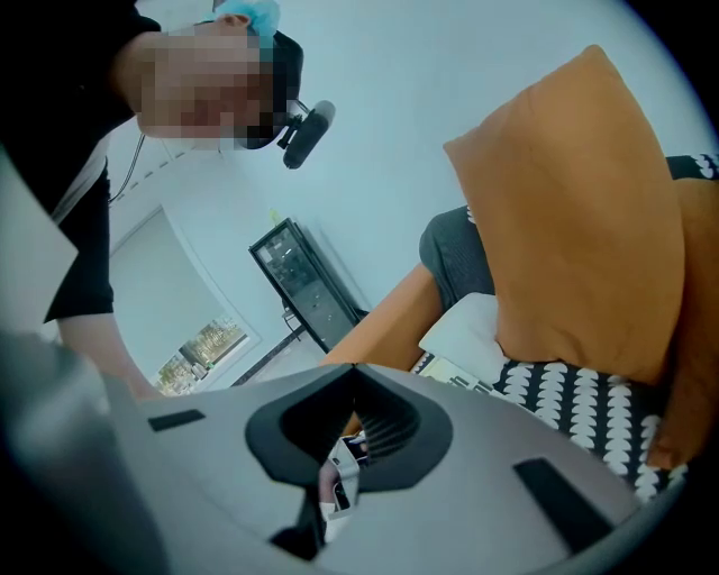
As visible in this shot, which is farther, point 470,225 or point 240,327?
point 240,327

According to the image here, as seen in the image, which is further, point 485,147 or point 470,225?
point 470,225

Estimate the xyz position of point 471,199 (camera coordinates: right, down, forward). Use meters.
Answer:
(0.211, -0.155, 0.261)

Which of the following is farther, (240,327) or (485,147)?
(240,327)

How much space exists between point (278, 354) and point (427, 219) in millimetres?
2241

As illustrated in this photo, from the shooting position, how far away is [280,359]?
1.912 metres

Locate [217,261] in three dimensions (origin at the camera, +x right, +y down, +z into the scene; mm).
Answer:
(-1610, -254, 1633)

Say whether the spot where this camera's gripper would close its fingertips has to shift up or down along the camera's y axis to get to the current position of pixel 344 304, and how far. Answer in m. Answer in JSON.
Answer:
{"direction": "down", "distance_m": 0.098}

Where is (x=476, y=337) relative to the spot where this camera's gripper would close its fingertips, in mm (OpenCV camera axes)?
(260, 62, 200)

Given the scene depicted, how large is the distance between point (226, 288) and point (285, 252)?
1.239 meters

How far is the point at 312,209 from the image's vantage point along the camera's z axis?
1.035 m

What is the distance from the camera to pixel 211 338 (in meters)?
1.713

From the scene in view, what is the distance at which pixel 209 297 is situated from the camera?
1695 millimetres

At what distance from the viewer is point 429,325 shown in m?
0.476

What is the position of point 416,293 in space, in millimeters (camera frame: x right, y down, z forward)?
(166, 30, 461)

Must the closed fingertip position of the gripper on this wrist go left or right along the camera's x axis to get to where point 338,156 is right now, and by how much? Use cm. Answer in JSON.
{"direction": "left", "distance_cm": 7.3}

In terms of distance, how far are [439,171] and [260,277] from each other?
2030mm

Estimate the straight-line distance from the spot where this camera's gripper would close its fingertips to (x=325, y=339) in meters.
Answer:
1.274

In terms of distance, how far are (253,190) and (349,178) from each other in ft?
5.350

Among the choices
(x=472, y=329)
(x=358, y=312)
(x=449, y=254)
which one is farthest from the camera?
(x=358, y=312)

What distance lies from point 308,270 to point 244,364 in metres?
1.688

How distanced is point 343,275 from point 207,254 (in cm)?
166.5

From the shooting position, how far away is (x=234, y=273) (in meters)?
1.726

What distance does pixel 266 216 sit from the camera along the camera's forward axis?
6.135ft

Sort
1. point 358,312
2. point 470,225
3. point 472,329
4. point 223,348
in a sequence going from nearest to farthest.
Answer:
point 472,329 → point 470,225 → point 358,312 → point 223,348

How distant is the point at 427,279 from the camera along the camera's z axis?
483 mm

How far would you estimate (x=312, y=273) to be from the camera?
110.3cm
